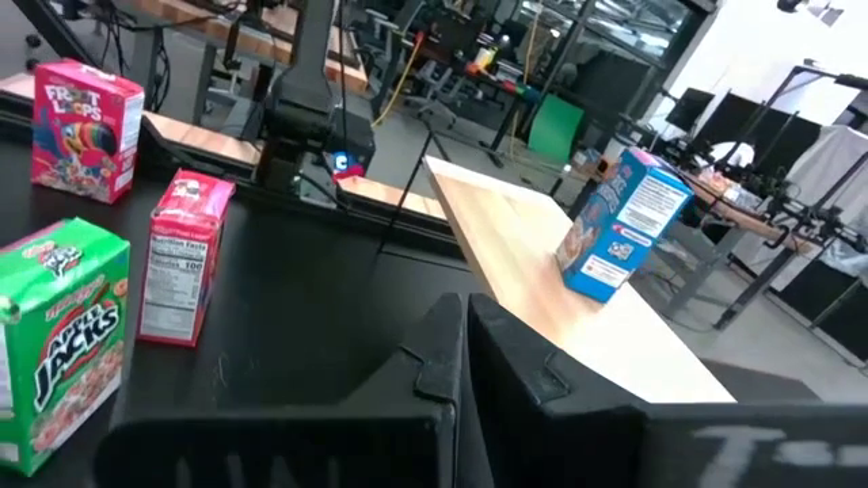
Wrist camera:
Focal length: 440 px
<question>Whats the length of the red box at (88, 102)</question>
<answer>126 millimetres</answer>
<question>If I'm looking through this camera, how far away is the red box at (88, 102)?</question>
<answer>403 millimetres</answer>
<question>Is the blue cereal box at (640, 197) or is the green cereal box at (64, 266) the farther one from the camera?</question>
<answer>the blue cereal box</answer>
